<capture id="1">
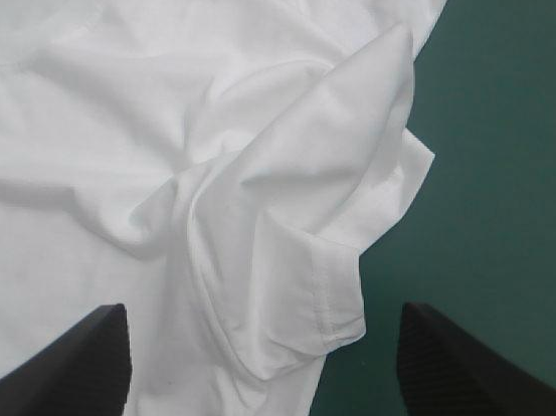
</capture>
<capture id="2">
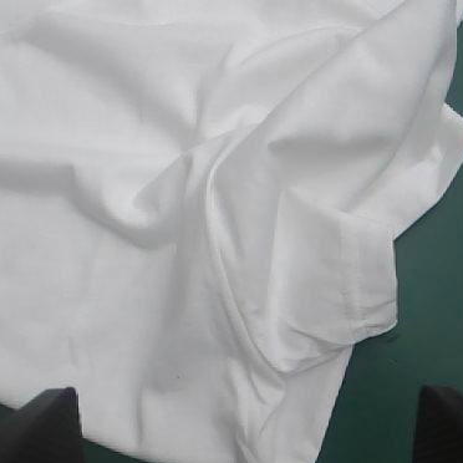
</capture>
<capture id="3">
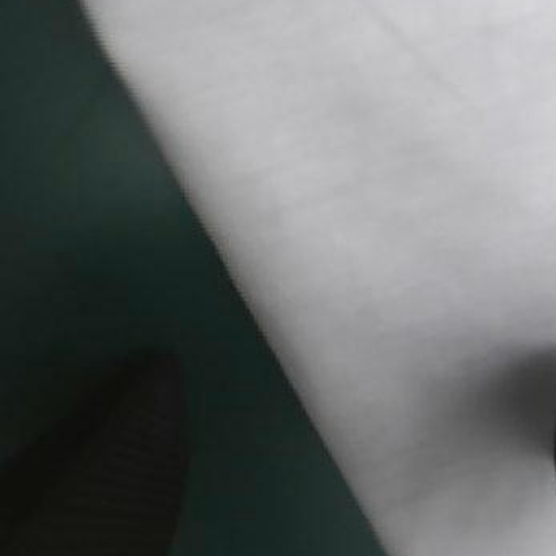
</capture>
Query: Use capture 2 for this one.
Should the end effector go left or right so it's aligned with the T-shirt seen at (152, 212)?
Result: Left
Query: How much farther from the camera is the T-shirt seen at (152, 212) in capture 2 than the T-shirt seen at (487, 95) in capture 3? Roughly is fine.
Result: 20 centimeters
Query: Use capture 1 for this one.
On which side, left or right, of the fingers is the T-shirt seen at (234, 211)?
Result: Left
